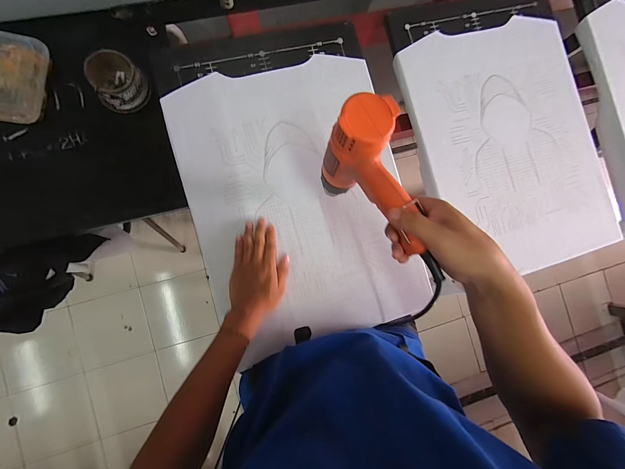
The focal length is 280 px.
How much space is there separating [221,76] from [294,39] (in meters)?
0.165

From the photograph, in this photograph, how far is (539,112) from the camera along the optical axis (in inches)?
24.84

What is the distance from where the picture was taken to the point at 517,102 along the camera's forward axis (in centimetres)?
60.6

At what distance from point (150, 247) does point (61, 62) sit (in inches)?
39.76

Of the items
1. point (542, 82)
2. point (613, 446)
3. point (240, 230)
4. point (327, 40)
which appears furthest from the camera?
point (542, 82)

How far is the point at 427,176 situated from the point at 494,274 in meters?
0.352

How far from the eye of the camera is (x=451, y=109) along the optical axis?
582mm

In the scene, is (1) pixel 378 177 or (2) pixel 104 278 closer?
(1) pixel 378 177

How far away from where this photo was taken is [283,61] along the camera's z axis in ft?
1.769

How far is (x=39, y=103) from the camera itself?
558 millimetres

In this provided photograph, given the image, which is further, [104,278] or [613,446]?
[104,278]

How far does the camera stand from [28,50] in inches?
21.29

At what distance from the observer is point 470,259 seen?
0.272 meters

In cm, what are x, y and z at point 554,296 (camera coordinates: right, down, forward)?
(147.3, 37.5, 167.4)

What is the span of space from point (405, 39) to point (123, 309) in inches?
61.93

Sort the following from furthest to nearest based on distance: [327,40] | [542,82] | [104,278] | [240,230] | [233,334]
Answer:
[104,278] → [542,82] → [327,40] → [240,230] → [233,334]

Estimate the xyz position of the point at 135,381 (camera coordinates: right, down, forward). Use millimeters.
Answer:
(-895, 746, 1394)

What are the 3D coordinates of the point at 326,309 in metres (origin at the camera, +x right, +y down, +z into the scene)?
(0.026, 0.140, 0.516)

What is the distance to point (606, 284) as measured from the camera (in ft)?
5.859

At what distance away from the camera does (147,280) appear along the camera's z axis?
146.0 centimetres

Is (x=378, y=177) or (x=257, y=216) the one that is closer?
(x=378, y=177)

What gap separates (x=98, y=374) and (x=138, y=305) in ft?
1.200

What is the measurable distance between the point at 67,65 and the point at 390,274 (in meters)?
0.784
